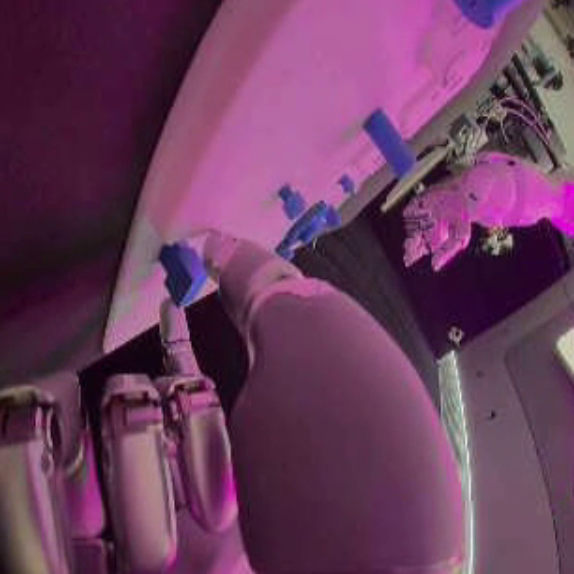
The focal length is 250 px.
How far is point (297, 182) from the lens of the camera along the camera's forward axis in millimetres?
161

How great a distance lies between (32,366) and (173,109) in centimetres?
13.5

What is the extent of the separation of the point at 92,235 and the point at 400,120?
291 mm

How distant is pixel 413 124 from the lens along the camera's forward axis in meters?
0.280

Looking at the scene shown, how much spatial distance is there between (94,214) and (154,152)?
30 mm

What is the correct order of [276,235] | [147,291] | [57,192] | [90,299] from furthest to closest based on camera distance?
[276,235], [147,291], [90,299], [57,192]

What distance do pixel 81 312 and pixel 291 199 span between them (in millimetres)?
127

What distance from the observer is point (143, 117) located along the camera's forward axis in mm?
69

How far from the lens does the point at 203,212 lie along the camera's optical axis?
0.335 feet

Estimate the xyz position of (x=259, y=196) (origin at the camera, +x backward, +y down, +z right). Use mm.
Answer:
(-132, -39, -13)

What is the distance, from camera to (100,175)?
0.069 m

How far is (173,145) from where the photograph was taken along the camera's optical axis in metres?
0.078

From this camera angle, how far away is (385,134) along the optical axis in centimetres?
14.8

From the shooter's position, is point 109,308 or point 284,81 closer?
point 284,81

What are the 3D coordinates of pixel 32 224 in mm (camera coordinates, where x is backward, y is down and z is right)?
(-55, -22, -80)

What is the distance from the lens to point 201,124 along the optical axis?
0.239ft

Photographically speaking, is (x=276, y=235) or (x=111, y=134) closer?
(x=111, y=134)

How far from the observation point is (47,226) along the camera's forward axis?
0.061m

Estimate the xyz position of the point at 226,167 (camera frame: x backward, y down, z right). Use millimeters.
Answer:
(-90, -36, -21)

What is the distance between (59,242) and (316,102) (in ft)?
0.359

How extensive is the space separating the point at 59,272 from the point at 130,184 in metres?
0.043

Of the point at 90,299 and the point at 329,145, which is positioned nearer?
the point at 90,299

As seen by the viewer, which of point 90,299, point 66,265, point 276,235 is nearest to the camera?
point 66,265
